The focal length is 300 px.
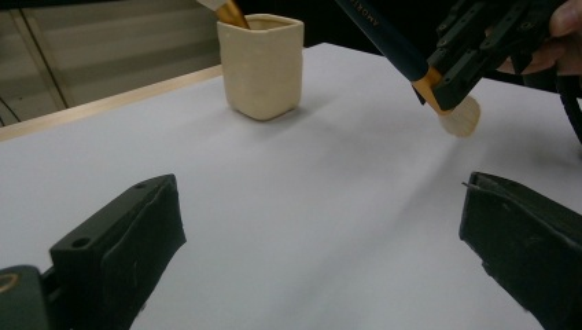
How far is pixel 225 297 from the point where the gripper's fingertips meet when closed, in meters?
0.12

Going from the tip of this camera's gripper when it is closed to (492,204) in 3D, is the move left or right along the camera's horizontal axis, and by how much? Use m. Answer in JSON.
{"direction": "right", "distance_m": 0.044}

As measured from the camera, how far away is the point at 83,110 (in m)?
0.44

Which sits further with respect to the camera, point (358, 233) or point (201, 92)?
point (201, 92)

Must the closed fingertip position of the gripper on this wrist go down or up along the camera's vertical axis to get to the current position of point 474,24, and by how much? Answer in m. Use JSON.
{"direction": "up", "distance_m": 0.118}

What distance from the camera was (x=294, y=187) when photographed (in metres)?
0.28

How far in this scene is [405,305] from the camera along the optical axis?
187mm

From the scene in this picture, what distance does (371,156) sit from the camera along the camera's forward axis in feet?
1.06

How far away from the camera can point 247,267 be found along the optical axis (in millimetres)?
208

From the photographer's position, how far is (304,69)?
21.13 inches

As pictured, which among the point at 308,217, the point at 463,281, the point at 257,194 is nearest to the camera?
the point at 463,281

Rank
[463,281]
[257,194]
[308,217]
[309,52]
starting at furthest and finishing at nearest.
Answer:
[309,52] > [257,194] > [308,217] > [463,281]

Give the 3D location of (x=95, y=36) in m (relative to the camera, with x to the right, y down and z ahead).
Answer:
(-0.837, -0.550, 1.261)

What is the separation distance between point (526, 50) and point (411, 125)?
17.0 cm

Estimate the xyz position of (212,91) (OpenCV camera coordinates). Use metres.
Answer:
(-0.120, -0.112, 0.451)

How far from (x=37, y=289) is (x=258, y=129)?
0.32 meters

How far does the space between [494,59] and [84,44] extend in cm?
151.6

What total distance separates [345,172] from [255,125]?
13.3 cm

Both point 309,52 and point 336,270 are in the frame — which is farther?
point 309,52

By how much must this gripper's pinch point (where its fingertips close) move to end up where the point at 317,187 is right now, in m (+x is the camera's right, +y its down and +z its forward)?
(0.015, 0.013, 0.164)

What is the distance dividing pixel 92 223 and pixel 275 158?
0.25 m

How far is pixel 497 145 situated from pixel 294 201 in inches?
10.08

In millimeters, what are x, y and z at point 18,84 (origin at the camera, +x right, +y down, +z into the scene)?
(-1044, -309, 1132)

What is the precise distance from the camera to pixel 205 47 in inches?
64.82

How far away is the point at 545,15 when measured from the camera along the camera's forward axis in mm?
197

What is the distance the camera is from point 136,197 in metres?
0.07

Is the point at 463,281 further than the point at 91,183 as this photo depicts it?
No
